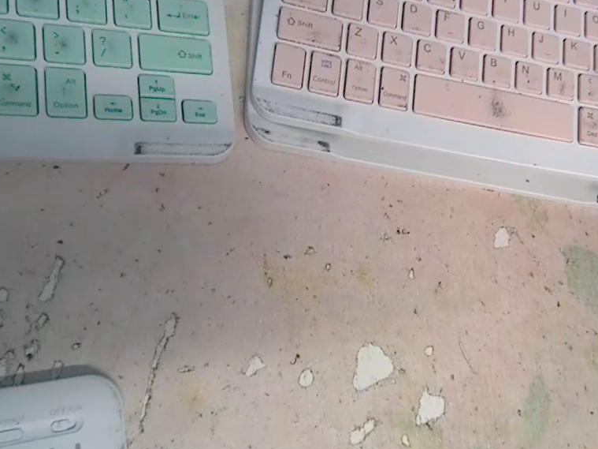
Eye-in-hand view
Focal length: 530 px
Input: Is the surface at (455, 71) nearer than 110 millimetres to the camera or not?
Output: Nope.
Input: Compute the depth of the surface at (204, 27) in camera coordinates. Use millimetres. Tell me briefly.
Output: The camera is 240 millimetres from the surface at (204, 27).
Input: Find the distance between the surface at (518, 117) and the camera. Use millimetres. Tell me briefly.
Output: Its depth is about 246 millimetres.
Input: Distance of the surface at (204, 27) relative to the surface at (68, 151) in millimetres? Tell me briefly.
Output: That's roughly 74 millimetres.
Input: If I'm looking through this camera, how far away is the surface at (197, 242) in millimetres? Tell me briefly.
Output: Estimated at 227 millimetres.
